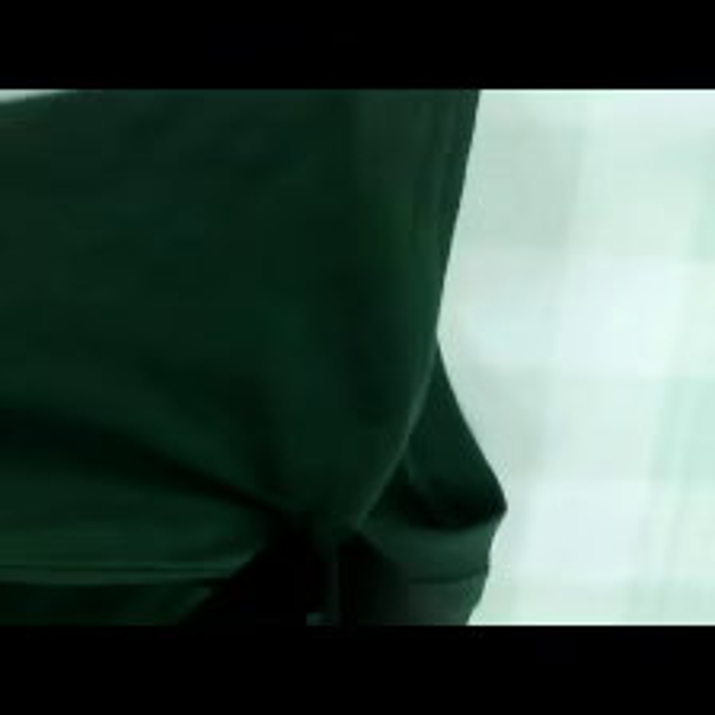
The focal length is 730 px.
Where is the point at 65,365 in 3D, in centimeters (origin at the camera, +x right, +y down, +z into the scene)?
(-8.8, -1.2, 26.1)

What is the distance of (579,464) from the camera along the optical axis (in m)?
0.28

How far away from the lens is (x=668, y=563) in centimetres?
29.3

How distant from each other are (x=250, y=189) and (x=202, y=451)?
95mm

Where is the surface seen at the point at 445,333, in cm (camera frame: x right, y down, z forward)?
(4.9, -2.4, 26.6)

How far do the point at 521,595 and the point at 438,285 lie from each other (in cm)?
12.9

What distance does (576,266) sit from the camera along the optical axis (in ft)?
0.87

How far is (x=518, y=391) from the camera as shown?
0.896 ft

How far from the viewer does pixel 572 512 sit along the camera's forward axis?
286mm

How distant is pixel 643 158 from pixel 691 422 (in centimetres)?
10.1

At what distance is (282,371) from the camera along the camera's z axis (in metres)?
0.26

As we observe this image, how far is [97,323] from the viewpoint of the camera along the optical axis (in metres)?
0.26

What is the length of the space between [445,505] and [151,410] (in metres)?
0.12

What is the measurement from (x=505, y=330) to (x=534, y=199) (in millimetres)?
47

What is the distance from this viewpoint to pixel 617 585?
0.29 m

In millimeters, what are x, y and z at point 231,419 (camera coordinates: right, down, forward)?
(-29, 8, 267)

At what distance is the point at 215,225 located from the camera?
0.26m

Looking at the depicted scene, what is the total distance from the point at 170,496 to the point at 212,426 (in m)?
0.03
